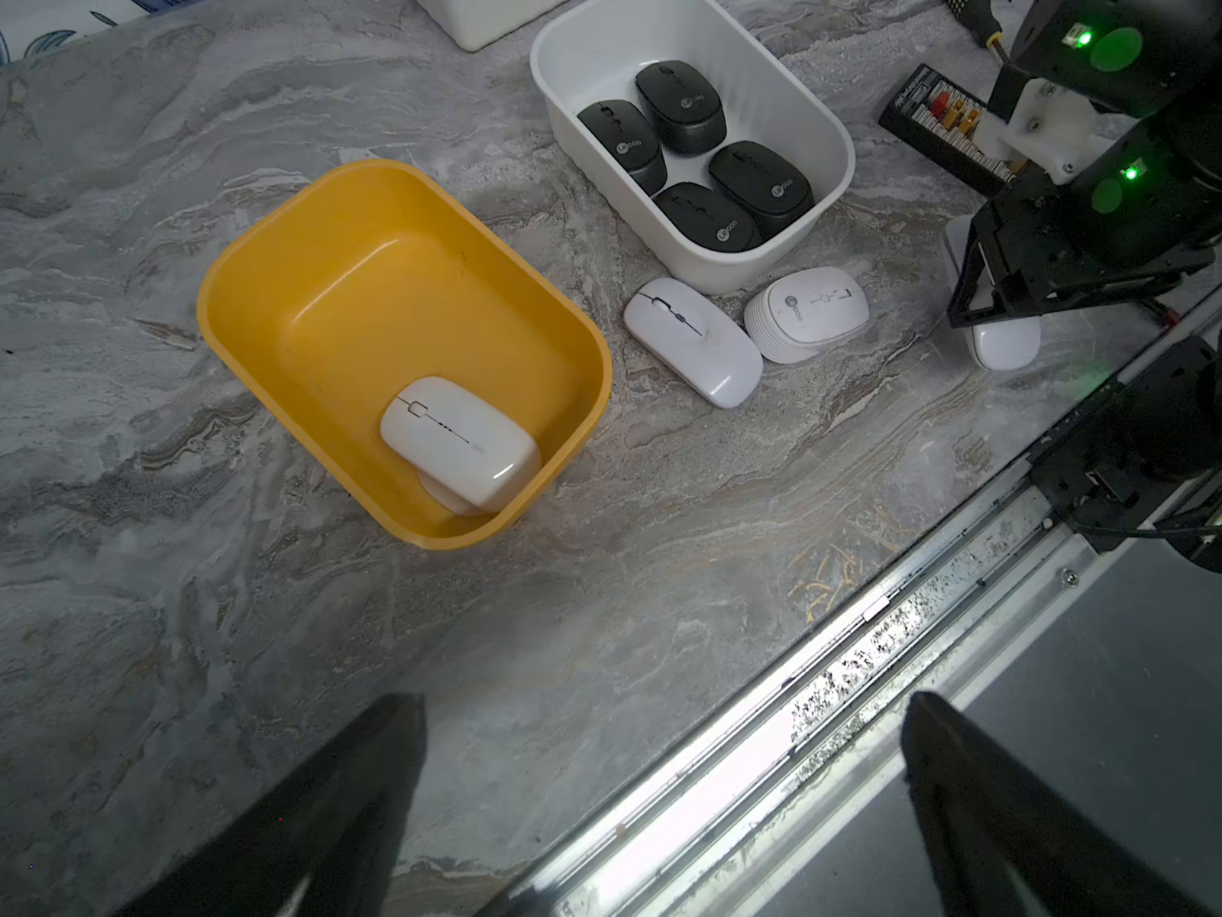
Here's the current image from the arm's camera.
From the image, estimate how long the white mouse located at (681, 326) really is. (in millimetres)

110 mm

From the camera, how far is the yellow bin located at (370, 291), in millimetres?

386 mm

Would the white mouse located at (681, 326) make it through a 90 mm-wide passage? (yes/no)

Yes

What's the length of the vector from the white mouse located at (681, 326) to the yellow bin located at (370, 291), in millimetres?

235 mm

